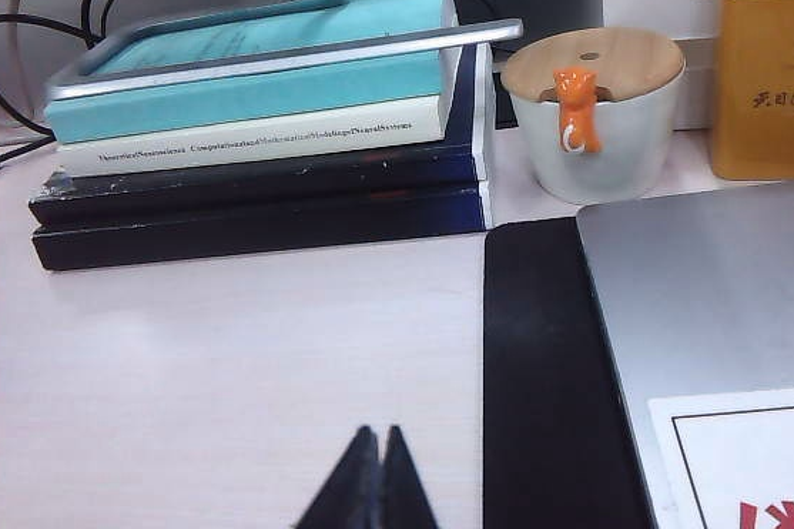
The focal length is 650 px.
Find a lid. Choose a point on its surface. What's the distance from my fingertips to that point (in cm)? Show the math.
Where the fingertips would meet: at (386, 437), depth ≈ 9.6 cm
Lid: at (636, 62), depth ≈ 36.4 cm
Forward = object depth − fingertip depth = 36.4 − 9.6 = 26.8 cm
Right of the fingertips ≈ 11.5 cm
Down from the fingertips ≈ -10.6 cm
Straight-line distance = √(forward² + right² + down²) = √(26.8² + 11.5² + (-10.6)²) = 31.0 cm
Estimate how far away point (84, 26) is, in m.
0.580
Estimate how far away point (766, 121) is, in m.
0.353
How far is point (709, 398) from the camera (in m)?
0.240
